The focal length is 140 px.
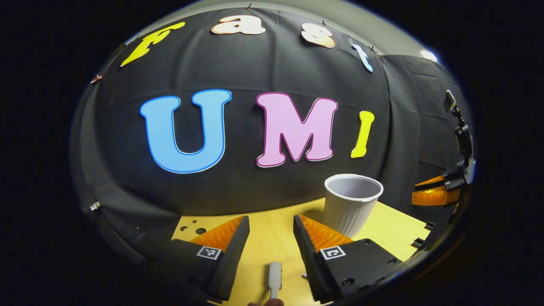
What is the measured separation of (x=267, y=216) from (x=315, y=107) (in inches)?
22.83

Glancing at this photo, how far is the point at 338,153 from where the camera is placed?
1.880ft

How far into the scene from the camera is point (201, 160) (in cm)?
38.9

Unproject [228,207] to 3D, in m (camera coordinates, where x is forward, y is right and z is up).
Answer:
(0.516, -0.178, -0.243)

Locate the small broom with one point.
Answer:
(274, 274)

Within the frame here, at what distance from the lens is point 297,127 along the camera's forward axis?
466 millimetres

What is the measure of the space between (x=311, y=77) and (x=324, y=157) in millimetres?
377

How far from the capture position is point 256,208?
0.558 m

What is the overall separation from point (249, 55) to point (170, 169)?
0.493 meters

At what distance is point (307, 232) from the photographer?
96 millimetres

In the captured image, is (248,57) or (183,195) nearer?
(248,57)

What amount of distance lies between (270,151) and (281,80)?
284 mm

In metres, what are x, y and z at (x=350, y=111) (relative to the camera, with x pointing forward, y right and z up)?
(0.511, 0.360, 0.228)

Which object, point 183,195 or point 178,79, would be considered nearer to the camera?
point 178,79

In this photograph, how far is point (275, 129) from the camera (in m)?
0.447

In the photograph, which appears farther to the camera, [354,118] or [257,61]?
[354,118]

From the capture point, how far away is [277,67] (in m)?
0.358

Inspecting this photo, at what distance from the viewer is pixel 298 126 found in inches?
18.39
